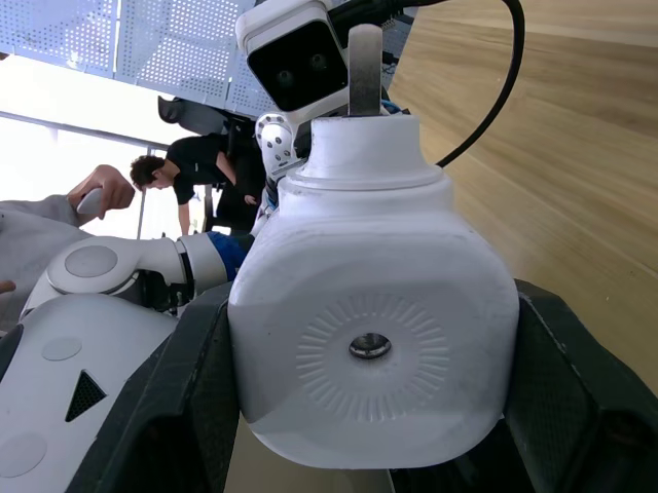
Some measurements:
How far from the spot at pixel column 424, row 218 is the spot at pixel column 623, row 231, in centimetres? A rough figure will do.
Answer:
It comes to 29 centimetres.
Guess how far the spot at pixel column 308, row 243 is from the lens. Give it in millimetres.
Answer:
70 millimetres, roughly.
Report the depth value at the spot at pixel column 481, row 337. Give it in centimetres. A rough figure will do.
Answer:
It's 8 centimetres away.
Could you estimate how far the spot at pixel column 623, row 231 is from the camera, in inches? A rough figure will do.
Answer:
The camera is 11 inches from the spot at pixel column 623, row 231.
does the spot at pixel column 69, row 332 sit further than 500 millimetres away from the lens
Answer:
no
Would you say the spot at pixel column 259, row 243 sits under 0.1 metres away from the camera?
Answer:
yes
